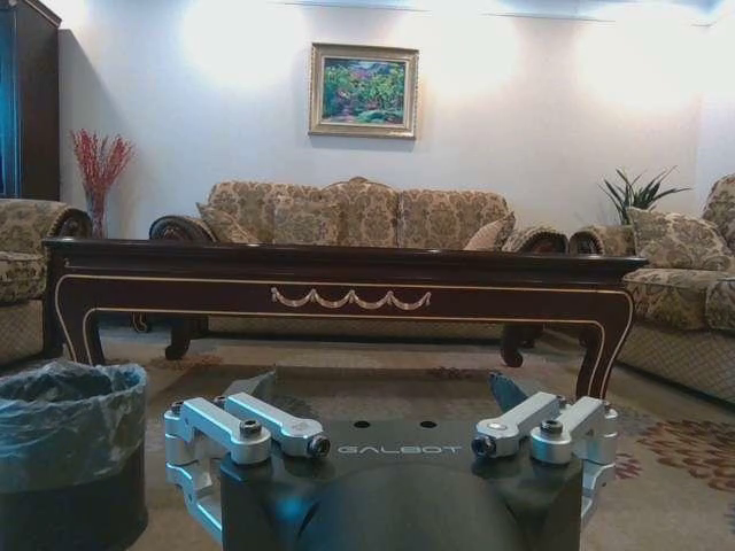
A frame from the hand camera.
Question: Camera distance of the spot at pixel x=250, y=57? Answer in a sentence.
Answer: The range from the camera to the spot at pixel x=250, y=57 is 3.26 meters.

Question: Find the distance between the spot at pixel x=673, y=32 and the camera. Answer in a sentence.
Answer: Along the camera's viewing axis, the spot at pixel x=673, y=32 is 3.37 meters out.

Question: I'd like the distance from the camera to the spot at pixel x=487, y=359. Answer in a sentence.
Answer: Measured from the camera, the spot at pixel x=487, y=359 is 2.17 meters away.

